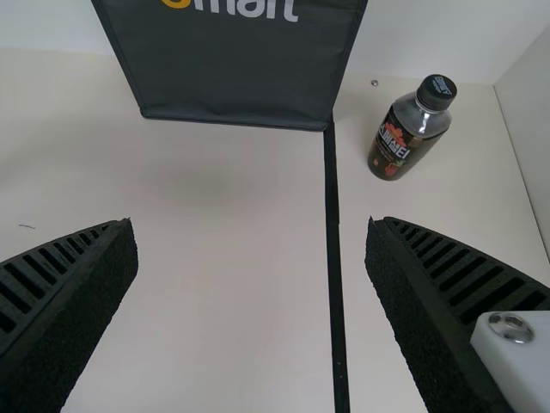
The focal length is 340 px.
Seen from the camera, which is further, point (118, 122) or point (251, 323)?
point (118, 122)

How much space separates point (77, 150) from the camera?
0.493 metres

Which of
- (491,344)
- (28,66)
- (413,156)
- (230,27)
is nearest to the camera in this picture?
(491,344)

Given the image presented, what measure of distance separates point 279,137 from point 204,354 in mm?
324

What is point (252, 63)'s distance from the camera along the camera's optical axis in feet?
1.409

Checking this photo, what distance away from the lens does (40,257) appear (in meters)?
0.085

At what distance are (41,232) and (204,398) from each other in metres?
0.298

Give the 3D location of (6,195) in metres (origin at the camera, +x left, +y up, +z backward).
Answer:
(0.368, 0.014, -0.456)

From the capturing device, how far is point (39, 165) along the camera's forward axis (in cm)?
47.9

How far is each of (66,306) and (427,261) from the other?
8.7cm

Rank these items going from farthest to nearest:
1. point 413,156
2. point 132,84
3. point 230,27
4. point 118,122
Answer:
1. point 118,122
2. point 132,84
3. point 413,156
4. point 230,27

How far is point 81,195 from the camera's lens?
463 millimetres

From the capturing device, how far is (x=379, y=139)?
0.462 meters

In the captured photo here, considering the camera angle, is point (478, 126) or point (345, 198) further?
point (478, 126)

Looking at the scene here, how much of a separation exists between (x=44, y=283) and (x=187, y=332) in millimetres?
351

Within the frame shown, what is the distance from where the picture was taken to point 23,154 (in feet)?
1.590

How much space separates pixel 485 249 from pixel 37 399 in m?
0.532

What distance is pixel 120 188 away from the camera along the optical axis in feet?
1.548

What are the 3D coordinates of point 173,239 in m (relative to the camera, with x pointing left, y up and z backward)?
(0.136, -0.044, -0.446)

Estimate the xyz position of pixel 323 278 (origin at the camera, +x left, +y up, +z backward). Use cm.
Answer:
(-6.2, -9.4, -43.8)

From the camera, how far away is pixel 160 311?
0.407 m

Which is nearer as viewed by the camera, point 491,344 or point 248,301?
point 491,344

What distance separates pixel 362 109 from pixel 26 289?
55.6 cm
